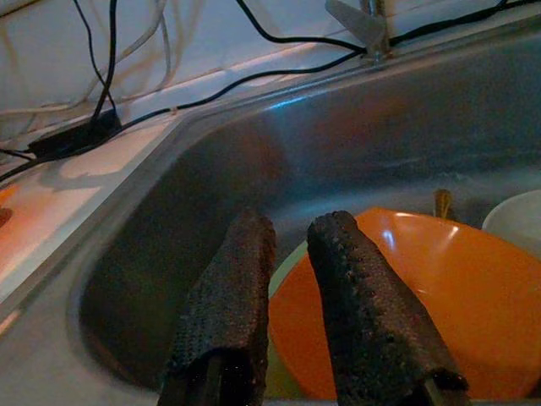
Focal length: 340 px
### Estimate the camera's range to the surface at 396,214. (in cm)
The depth is 31.5 centimetres.

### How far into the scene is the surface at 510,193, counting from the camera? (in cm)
37.4 centimetres, roughly.

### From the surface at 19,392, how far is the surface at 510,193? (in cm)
That's roughly 45.0 centimetres.

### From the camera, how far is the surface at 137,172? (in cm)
Estimated at 33.7 centimetres.

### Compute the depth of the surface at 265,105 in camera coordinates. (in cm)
Close to 41.3 centimetres.

